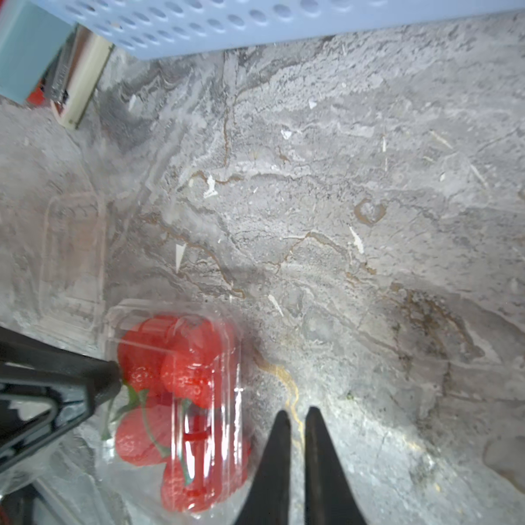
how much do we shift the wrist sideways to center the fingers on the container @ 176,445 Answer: left 6.4 centimetres
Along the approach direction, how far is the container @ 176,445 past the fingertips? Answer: about 3.0 centimetres
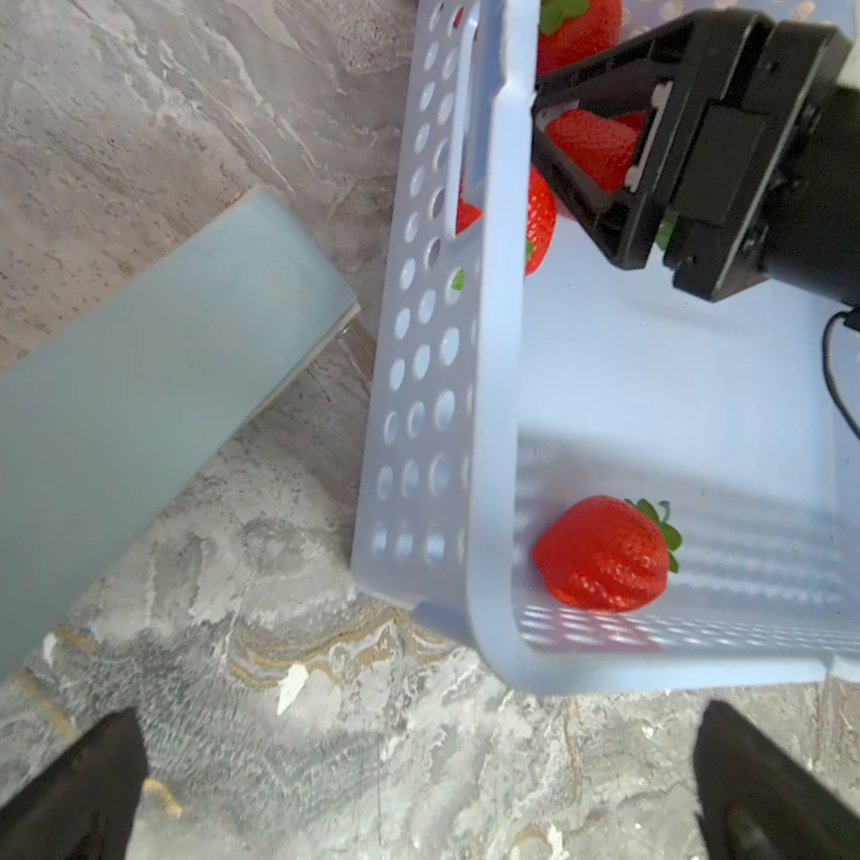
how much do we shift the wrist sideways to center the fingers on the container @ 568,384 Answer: right 6.2 centimetres
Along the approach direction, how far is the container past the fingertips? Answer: about 14.7 centimetres
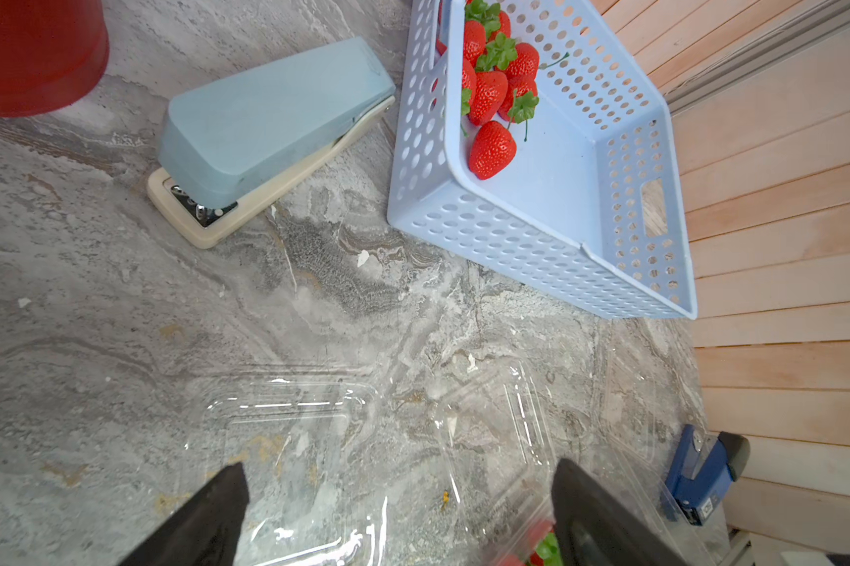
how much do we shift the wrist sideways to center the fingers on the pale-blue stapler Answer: left 5.8 centimetres
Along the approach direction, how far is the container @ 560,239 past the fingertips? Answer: about 14.2 centimetres
